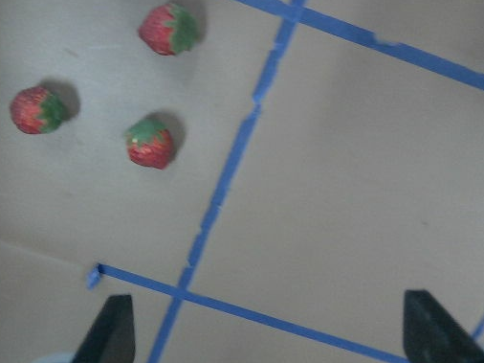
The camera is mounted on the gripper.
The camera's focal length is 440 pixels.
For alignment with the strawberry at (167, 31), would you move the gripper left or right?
The answer is left.
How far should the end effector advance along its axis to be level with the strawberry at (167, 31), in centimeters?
That'd be 11 cm.
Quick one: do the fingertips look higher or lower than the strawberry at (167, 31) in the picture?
In the picture, the fingertips appear lower than the strawberry at (167, 31).
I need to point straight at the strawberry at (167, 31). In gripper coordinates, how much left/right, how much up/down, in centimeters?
Shift 5 cm left and 11 cm up.
